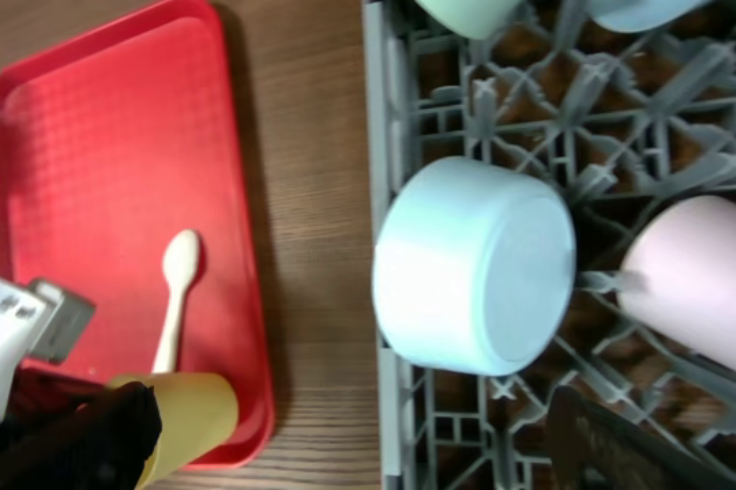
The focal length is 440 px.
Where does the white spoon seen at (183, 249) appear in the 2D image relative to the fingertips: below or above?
In the 2D image, the white spoon seen at (183, 249) is above the fingertips.
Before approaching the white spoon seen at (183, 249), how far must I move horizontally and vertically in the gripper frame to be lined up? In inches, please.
Move 5.6 in to the left and 3.6 in down.
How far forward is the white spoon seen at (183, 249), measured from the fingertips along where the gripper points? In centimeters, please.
Estimated 27.0 cm.
